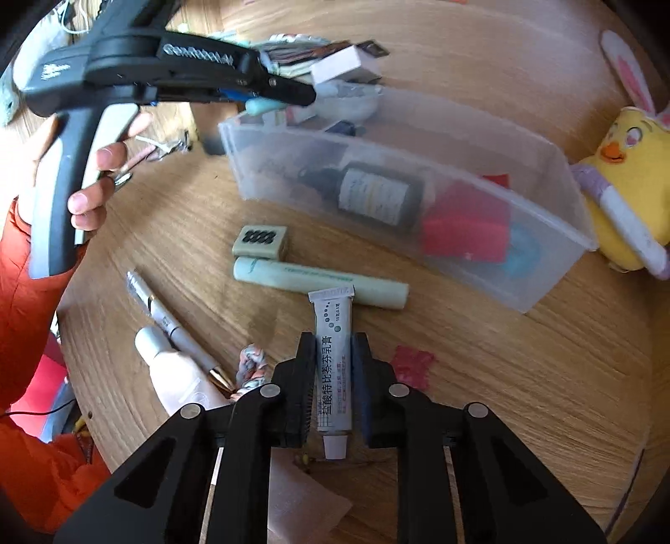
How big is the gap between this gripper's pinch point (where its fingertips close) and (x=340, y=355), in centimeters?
1.9

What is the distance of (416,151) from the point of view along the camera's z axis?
0.249 meters

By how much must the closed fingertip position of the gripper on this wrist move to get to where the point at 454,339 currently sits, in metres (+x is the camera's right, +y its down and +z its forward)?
(0.069, -0.002, 0.002)

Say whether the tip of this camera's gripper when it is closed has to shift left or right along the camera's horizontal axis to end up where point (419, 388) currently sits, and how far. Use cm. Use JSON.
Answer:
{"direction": "right", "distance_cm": 4.3}

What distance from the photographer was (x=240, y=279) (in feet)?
0.509

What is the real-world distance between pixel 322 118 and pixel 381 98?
8.0cm

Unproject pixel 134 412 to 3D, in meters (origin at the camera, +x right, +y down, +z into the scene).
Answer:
(-0.121, 0.083, 0.109)

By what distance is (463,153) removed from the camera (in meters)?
0.218

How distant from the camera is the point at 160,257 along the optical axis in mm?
188

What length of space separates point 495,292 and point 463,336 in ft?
0.123

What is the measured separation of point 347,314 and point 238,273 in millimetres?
77

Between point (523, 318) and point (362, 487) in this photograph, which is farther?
point (523, 318)

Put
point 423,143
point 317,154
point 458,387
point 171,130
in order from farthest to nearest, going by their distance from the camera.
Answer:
point 171,130, point 423,143, point 317,154, point 458,387

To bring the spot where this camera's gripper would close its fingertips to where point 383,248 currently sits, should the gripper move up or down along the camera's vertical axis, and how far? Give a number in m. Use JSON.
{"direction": "up", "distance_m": 0.056}

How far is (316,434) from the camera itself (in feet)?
0.350

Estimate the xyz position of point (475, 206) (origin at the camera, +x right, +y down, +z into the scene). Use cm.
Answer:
(7.0, -3.5, 10.8)

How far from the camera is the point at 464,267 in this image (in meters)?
0.143

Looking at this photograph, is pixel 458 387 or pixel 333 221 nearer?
pixel 458 387

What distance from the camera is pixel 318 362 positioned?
11.0 cm

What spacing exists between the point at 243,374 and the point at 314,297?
0.178 feet

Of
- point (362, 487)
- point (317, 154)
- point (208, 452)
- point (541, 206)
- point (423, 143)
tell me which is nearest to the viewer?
point (208, 452)

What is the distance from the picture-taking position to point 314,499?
2.99 inches

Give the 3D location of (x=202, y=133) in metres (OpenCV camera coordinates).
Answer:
(-0.167, -0.187, 0.269)

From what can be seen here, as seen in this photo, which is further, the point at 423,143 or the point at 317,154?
the point at 423,143

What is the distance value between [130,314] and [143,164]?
0.349 m

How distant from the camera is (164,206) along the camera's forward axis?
0.238 m

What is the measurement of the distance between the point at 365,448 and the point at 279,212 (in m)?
0.181
